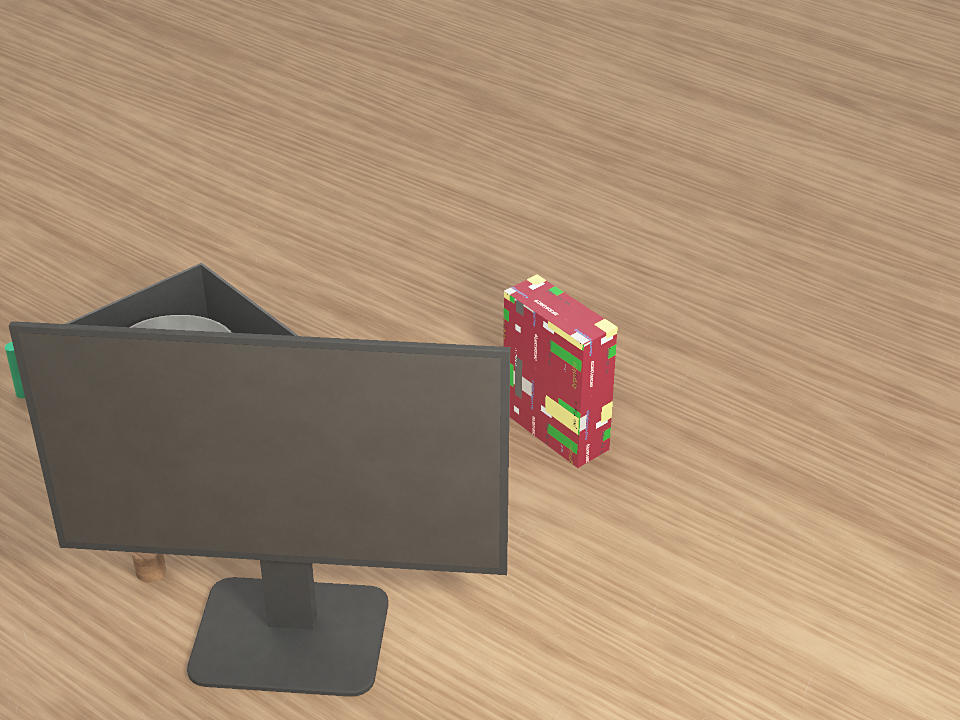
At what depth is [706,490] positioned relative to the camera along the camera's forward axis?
81.59 inches

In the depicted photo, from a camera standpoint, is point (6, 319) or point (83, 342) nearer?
point (83, 342)

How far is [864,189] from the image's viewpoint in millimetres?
2667

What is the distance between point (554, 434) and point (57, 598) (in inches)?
26.66

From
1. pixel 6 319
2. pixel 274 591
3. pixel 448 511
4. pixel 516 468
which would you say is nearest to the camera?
pixel 448 511

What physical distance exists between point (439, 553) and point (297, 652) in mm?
227

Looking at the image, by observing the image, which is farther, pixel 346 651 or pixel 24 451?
pixel 24 451

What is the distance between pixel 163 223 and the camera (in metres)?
2.586

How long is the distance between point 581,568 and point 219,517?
475 millimetres

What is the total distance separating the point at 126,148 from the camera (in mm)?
2779

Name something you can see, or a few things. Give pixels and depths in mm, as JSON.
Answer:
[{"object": "monitor", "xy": [274, 476], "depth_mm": 1704}, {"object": "cylinder", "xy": [149, 566], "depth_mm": 1923}]

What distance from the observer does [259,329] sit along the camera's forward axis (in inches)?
87.37

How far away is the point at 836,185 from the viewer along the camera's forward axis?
2.678 metres

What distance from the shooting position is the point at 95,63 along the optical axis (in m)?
3.036

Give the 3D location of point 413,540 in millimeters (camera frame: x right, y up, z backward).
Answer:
(-74, -201, -1746)

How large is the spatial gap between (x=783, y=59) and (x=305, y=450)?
5.627 ft

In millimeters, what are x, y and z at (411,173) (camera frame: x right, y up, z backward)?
(-119, 323, -2711)

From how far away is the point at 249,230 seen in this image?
2.569m
